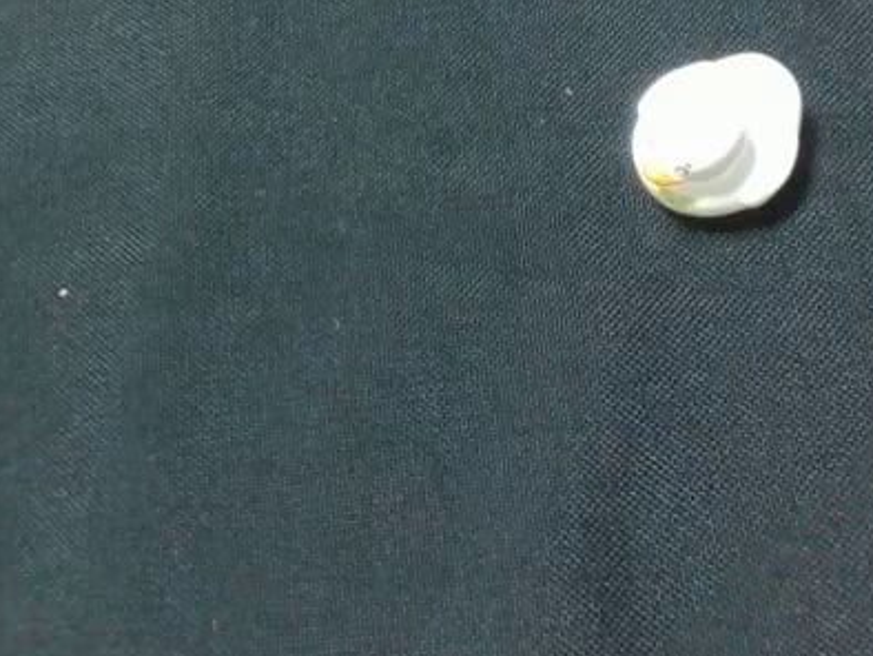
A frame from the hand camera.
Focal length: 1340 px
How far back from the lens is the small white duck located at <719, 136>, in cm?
36.2
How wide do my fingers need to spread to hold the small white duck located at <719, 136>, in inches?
1.9
